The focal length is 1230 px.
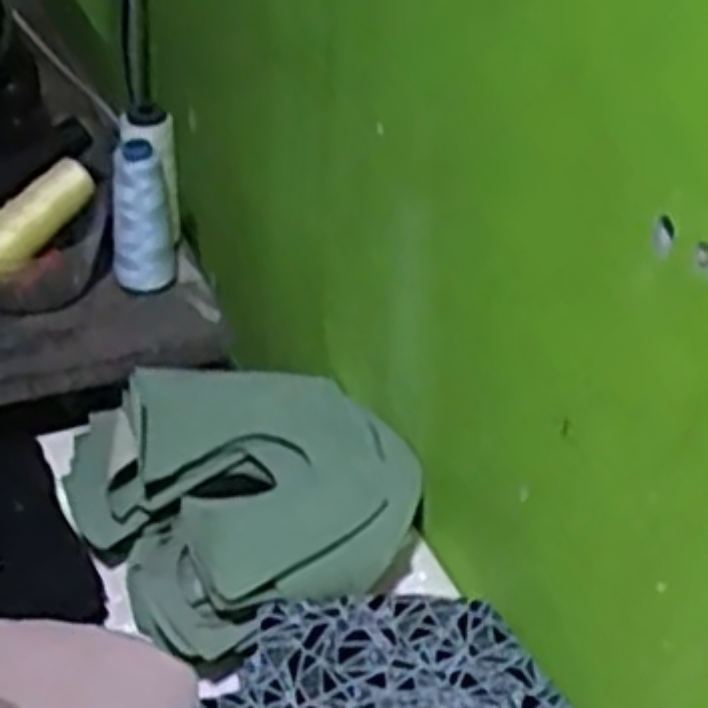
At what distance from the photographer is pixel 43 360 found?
886 millimetres

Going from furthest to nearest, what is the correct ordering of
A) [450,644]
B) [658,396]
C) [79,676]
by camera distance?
[450,644] > [79,676] > [658,396]

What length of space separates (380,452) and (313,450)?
0.043 m

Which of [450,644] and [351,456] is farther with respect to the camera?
[351,456]

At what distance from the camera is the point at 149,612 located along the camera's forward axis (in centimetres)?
66.1

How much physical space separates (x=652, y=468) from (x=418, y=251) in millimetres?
233

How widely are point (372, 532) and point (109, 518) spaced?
0.152 metres

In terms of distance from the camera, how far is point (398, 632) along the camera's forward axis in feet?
2.125

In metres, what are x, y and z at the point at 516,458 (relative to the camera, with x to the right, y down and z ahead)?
(0.082, 0.054, 0.633)

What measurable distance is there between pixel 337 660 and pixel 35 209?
442 millimetres

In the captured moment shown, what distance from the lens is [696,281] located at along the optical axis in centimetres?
47.8

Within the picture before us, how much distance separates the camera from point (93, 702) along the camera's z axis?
0.568 m

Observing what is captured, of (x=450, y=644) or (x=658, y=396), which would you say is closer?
(x=658, y=396)

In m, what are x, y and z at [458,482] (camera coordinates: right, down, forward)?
(0.059, 0.073, 0.703)

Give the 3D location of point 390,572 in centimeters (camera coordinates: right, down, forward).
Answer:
(2.1, 12.5, 70.1)

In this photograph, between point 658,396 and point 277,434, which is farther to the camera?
point 277,434

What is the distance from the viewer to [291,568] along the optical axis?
2.105ft

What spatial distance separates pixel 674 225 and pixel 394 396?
318 millimetres

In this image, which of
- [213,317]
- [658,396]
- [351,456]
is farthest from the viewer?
[213,317]

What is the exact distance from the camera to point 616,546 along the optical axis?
1.847 feet

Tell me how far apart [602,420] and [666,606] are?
0.283 feet

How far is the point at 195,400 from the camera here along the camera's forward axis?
72.3cm

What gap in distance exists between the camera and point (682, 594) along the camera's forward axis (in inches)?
20.64
